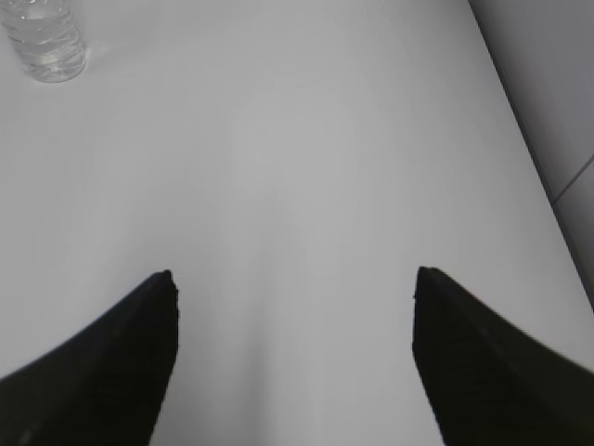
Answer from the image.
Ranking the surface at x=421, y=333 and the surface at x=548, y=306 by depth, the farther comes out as the surface at x=548, y=306.
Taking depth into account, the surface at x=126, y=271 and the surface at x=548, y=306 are 0.364 meters apart.
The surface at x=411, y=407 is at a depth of 0.343 meters.
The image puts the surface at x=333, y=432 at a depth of 0.326 meters.
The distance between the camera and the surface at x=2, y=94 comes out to 0.465 meters.
